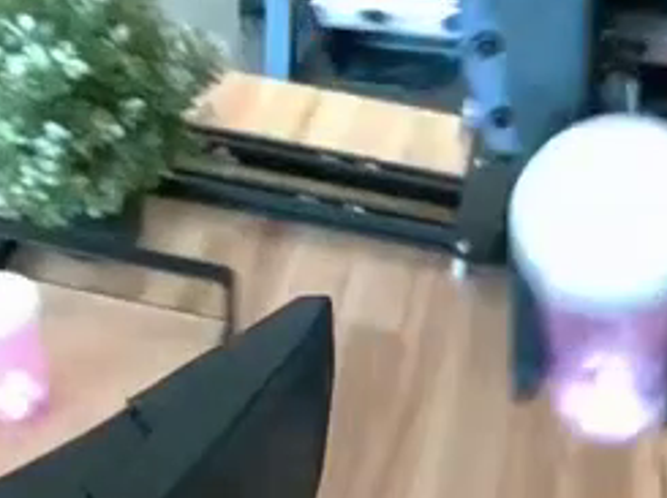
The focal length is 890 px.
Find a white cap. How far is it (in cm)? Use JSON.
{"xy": [616, 194], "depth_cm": 12.0}
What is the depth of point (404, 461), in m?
0.53
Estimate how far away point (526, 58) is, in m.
0.18
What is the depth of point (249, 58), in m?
2.21
